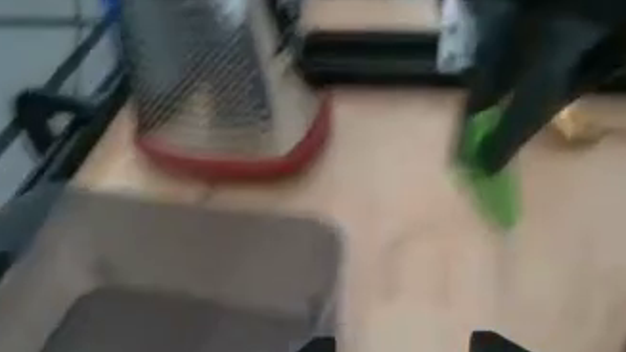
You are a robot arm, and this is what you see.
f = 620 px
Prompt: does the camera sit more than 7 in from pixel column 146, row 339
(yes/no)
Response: yes

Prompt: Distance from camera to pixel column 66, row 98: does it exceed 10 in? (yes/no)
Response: yes

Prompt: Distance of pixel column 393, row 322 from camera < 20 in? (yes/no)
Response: yes

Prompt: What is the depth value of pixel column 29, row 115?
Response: about 21.1 in

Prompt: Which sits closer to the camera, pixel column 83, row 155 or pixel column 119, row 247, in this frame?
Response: pixel column 119, row 247

